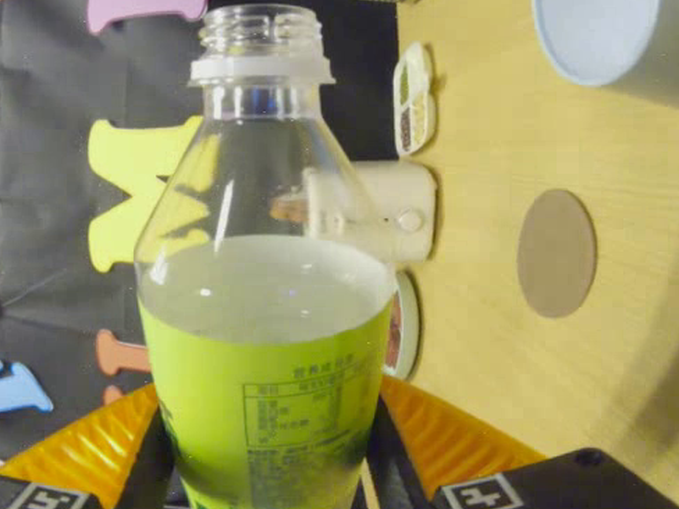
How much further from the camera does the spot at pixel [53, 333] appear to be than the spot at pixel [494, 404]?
Approx. 498 millimetres.
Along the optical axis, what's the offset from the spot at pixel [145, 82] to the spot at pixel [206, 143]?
Approx. -652 millimetres.
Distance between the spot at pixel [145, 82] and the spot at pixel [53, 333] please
Approx. 716 millimetres.
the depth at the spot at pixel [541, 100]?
Approx. 341 millimetres.
